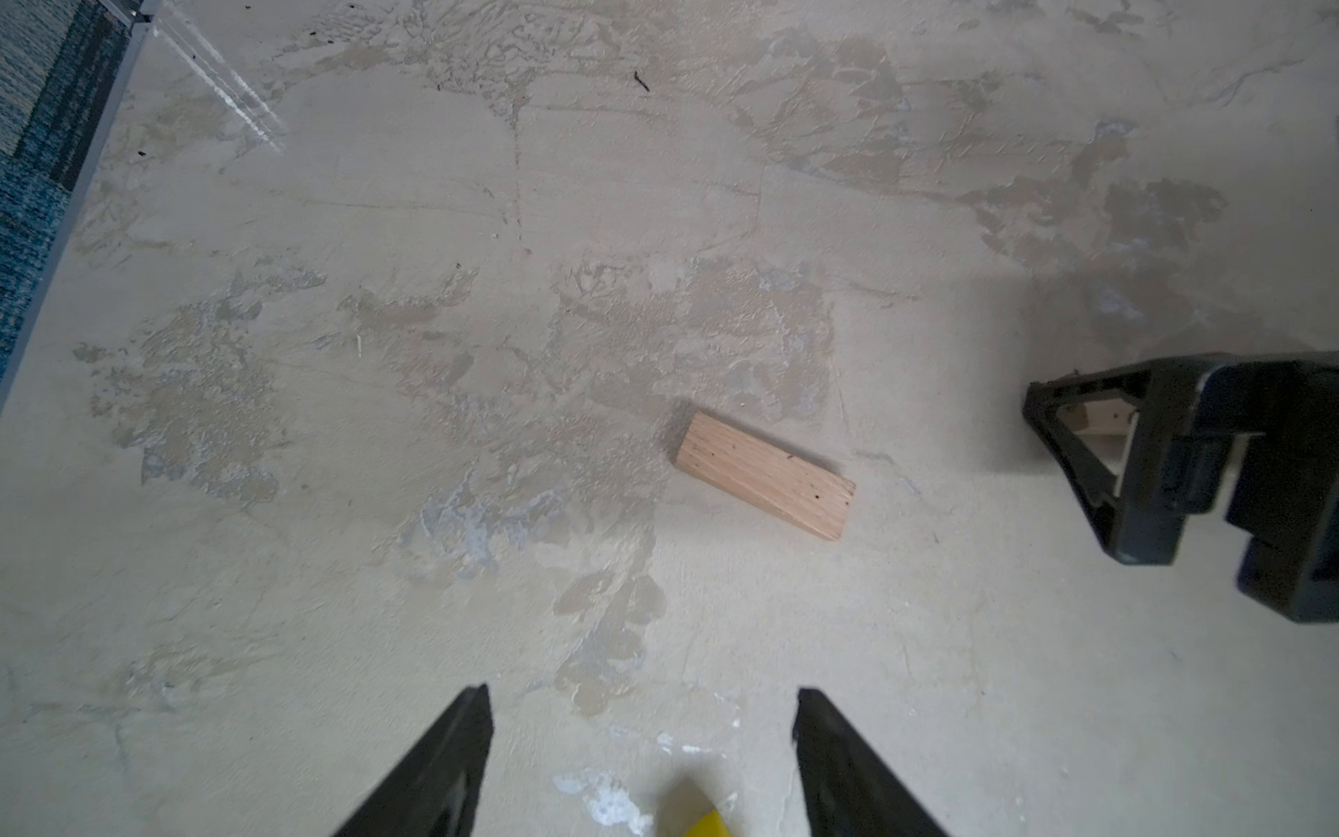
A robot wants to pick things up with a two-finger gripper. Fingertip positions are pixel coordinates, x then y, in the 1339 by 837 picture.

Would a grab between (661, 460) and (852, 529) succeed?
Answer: Yes

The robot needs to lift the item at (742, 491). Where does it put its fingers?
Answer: [[740, 529], [777, 429]]

